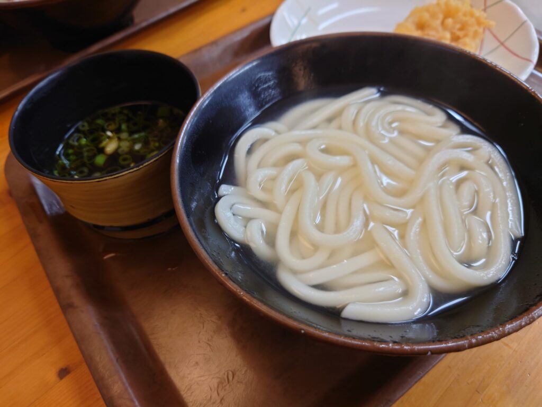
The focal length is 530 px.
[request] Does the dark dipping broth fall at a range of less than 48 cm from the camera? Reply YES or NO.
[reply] YES.
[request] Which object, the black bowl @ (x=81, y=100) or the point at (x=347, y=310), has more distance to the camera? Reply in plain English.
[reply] Between the black bowl @ (x=81, y=100) and the point at (x=347, y=310), the greater distance from the camera belongs to the black bowl @ (x=81, y=100).
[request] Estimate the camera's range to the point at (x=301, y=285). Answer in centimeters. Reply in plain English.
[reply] The range from the camera to the point at (x=301, y=285) is 22.7 cm.
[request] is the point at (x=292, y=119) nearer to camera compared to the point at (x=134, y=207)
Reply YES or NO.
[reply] NO.
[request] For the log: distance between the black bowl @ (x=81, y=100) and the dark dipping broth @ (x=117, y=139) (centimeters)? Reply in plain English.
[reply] The distance from the black bowl @ (x=81, y=100) to the dark dipping broth @ (x=117, y=139) is 3.2 cm.
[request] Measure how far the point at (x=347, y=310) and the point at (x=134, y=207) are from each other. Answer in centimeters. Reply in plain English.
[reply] The point at (x=347, y=310) and the point at (x=134, y=207) are 11.1 cm apart.
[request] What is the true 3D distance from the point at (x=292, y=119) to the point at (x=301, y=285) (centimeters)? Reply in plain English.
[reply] The point at (x=292, y=119) and the point at (x=301, y=285) sit about 10.5 cm from each other.
